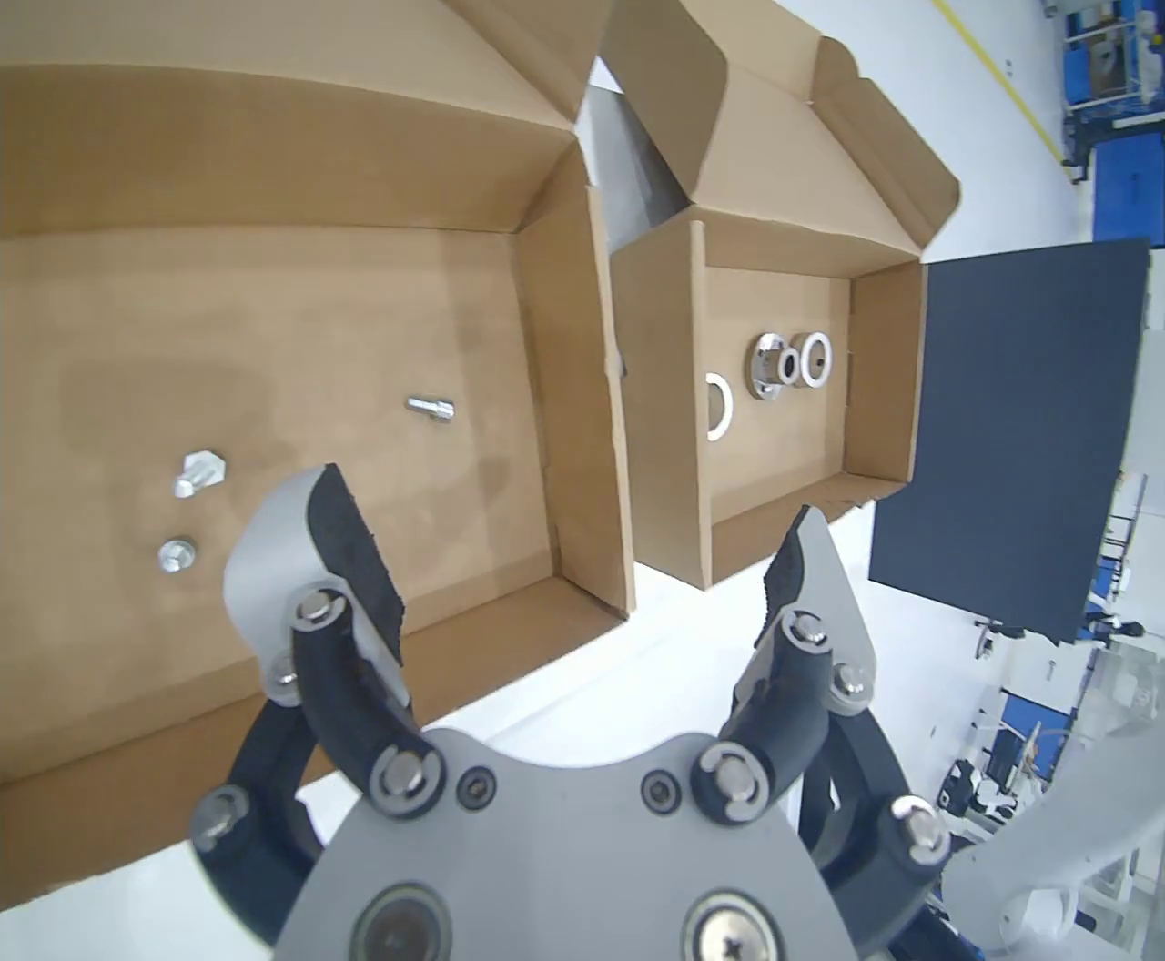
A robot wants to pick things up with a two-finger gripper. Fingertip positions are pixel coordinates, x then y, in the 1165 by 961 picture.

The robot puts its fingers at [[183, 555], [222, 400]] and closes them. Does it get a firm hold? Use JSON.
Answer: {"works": false, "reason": "slips"}

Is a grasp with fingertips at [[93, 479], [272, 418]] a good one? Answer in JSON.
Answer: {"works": false, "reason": "slips"}

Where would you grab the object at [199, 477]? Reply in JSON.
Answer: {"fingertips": [[126, 495], [269, 456]]}

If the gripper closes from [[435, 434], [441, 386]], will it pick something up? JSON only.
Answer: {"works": true}

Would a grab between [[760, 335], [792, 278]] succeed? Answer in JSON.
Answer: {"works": false, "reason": "finger_hits_object"}

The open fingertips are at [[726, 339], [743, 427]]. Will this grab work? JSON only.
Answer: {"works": false, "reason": "misses"}

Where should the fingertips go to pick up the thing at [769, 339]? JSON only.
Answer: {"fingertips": [[761, 322], [774, 407]]}

